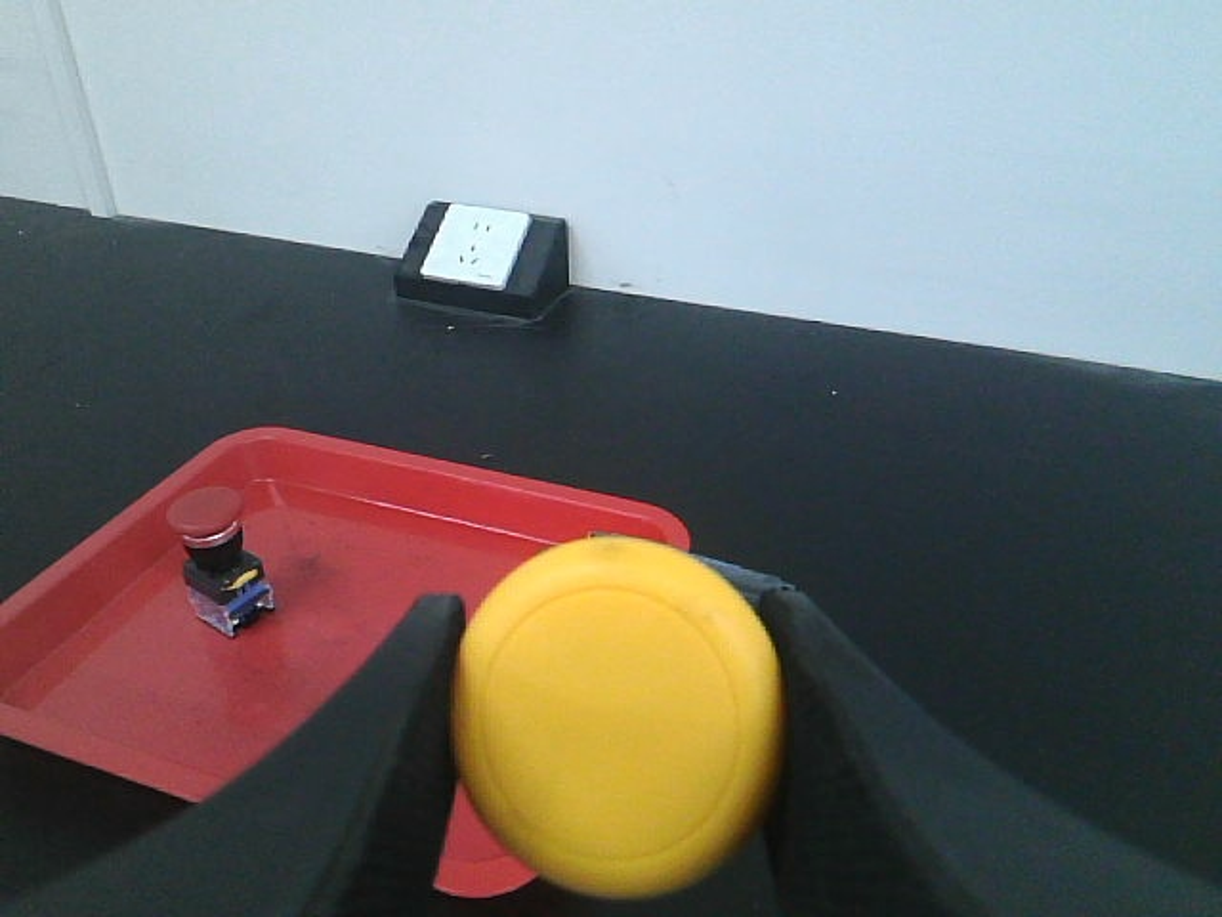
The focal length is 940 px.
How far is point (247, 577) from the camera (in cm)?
50.8
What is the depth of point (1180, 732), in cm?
47.3
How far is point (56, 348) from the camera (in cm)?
82.1
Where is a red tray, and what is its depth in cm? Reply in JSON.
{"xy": [125, 686], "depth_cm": 49.1}
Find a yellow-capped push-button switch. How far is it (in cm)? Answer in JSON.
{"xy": [617, 682], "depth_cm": 10.0}
